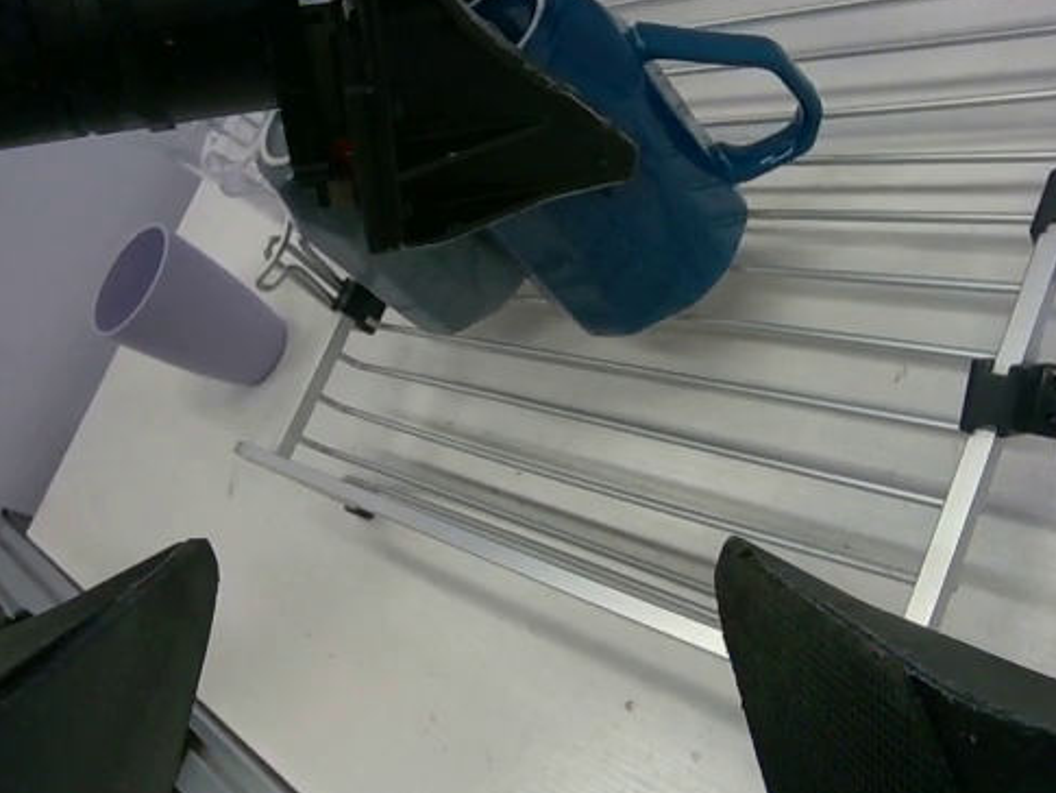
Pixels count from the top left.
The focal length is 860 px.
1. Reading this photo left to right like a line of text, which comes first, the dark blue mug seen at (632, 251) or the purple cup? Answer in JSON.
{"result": "the purple cup"}
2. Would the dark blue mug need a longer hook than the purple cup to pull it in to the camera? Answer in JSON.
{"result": "no"}
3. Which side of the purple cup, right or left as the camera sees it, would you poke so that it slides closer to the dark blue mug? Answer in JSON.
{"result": "left"}
